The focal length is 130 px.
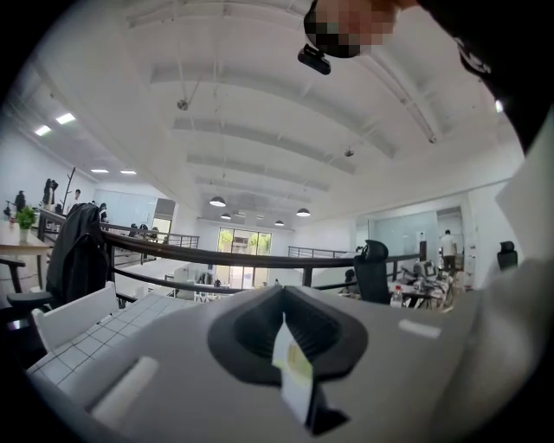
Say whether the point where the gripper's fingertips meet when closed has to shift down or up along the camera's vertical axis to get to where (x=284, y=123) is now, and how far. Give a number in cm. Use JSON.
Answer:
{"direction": "up", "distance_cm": 223.5}

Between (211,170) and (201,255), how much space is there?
169.43 inches

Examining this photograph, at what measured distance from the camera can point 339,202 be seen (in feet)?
14.655

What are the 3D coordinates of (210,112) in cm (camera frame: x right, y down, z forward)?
(-147.4, -237.5, 213.5)

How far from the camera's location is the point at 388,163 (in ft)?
9.314

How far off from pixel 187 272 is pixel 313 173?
617.5 centimetres

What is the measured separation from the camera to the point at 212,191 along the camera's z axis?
512.5 cm

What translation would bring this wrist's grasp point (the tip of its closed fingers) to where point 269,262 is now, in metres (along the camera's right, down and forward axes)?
(-0.068, 0.205, 0.694)

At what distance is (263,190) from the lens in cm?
516.2

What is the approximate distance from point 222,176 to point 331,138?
143.49 inches

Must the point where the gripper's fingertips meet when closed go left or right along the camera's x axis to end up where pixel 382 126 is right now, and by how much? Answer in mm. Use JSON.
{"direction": "right", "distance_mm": 2198}

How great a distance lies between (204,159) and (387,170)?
5.433 metres

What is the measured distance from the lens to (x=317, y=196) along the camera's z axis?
5551mm

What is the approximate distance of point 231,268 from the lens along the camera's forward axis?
18.236 feet

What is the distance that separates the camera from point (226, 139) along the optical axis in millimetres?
2924

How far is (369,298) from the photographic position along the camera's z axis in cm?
75.7

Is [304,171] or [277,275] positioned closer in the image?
[304,171]

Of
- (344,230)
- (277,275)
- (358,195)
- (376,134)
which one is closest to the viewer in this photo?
(376,134)

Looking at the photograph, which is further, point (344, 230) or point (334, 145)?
point (344, 230)

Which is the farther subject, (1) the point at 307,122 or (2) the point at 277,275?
(2) the point at 277,275

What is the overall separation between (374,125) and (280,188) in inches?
146.40

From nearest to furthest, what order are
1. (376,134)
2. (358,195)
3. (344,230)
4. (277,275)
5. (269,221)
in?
(376,134) → (358,195) → (344,230) → (277,275) → (269,221)

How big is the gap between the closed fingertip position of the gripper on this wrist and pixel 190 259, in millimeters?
753

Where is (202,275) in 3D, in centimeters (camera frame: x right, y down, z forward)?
(-321.8, 225.6, 478.4)

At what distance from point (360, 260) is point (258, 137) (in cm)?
332.1

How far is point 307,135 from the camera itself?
9.066ft

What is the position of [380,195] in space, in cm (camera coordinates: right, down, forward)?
(278.1, -71.1, 303.5)
